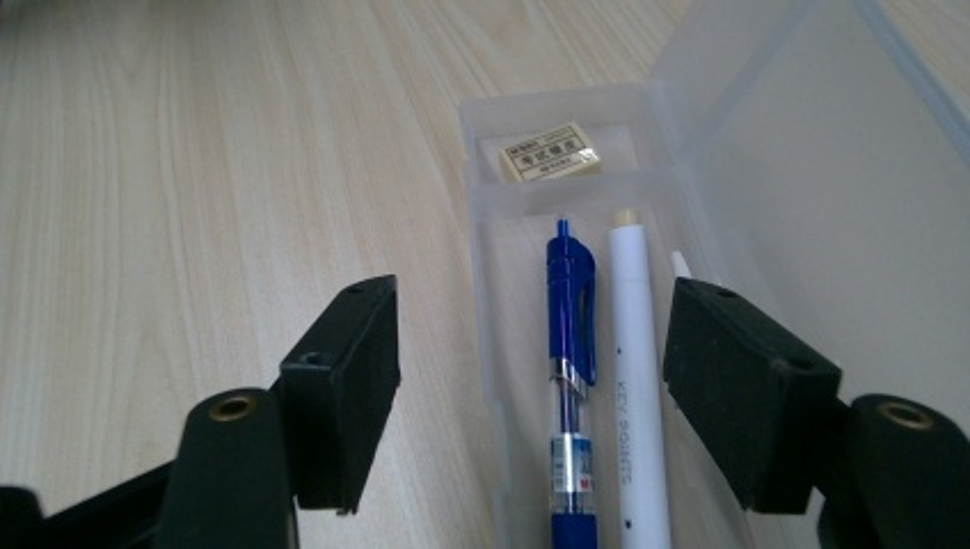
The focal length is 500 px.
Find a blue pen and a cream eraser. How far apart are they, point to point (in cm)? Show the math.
Blue pen: pixel (570, 266), depth ~ 16.5 cm
Cream eraser: pixel (554, 154), depth ~ 18.4 cm
Difference in the image plane ~ 4.2 cm
Depth difference = 18.4 - 16.5 = 1.9 cm
Total distance = sqrt(difference in the image plane**2 + depth difference**2) = sqrt(4.2**2 + 1.9**2) = 4.6 cm
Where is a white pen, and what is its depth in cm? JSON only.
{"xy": [643, 515], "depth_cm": 12.7}
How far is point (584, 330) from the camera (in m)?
0.16
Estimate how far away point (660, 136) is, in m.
0.18
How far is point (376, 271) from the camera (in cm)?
18.1
